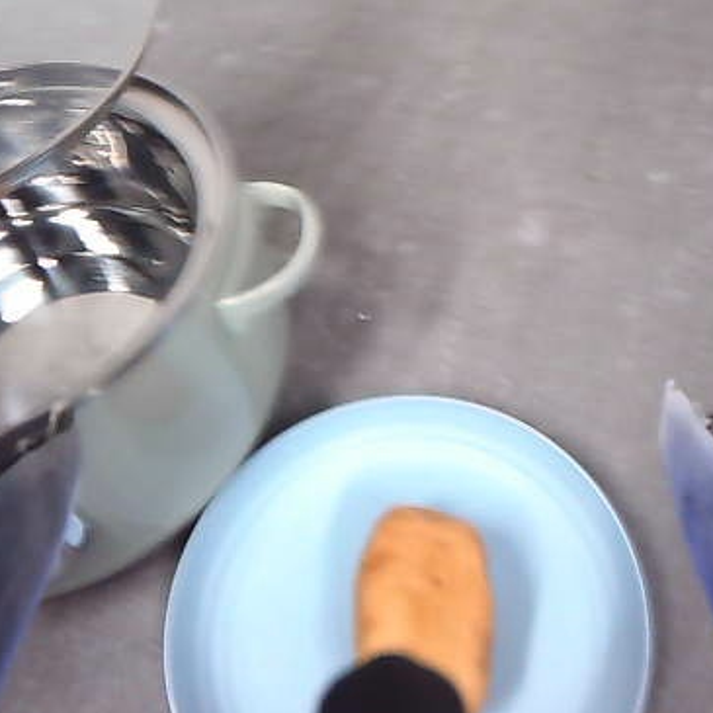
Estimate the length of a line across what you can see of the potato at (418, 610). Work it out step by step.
Real size ~ 5.3 cm
Opposite edges: (355, 606), (492, 616)
Size in the image = sqrt((492 - 355)**2 + (616 - 606)**2) = 137 px
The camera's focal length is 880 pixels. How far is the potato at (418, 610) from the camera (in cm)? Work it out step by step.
Distance from the camera = focal length * real size / size in the image = 880 * 5.3 / 137 = 34.0 cm
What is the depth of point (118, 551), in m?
0.378
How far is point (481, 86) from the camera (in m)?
0.608
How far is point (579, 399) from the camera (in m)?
0.447
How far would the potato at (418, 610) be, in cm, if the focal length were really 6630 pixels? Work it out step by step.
Distance from the camera = focal length * real size / size in the image = 6630 * 5.3 / 137 = 256.5 cm
